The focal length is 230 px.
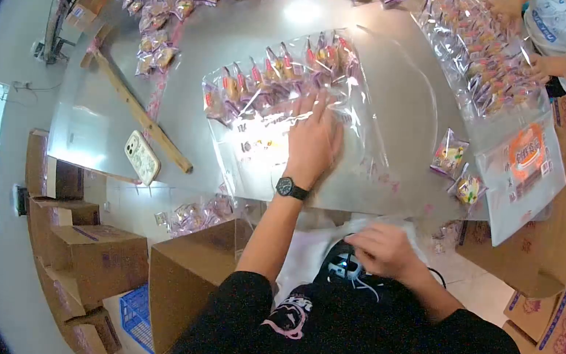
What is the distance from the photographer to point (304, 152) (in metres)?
0.377

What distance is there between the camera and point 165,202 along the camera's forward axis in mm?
1256

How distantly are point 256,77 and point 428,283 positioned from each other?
0.494 metres

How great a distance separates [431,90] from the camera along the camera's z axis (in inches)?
15.27

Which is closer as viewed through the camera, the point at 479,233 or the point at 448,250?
the point at 479,233

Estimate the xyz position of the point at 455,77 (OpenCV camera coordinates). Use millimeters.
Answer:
(406, -237, 379)

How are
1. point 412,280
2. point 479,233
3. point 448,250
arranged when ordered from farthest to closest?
point 448,250 → point 479,233 → point 412,280

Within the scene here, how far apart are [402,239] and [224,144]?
402mm

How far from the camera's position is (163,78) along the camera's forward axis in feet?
1.785

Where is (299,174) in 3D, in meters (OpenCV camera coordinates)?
(0.028, -0.003, 0.378)

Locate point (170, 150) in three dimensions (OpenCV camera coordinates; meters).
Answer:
(-0.284, -0.063, 0.512)

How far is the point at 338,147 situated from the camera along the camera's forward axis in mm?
426

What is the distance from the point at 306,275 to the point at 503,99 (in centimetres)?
61.1

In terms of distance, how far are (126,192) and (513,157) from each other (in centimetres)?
199.5

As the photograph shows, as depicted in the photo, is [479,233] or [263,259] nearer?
[263,259]

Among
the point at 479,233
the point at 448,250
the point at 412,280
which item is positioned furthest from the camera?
the point at 448,250

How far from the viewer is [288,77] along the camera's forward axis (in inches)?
15.73

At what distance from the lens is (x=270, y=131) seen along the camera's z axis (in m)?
0.467

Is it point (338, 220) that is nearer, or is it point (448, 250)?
point (338, 220)

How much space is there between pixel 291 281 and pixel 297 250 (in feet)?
0.246

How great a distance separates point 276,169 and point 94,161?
1821 mm

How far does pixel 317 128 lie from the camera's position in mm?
374

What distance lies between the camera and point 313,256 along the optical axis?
1.599 ft
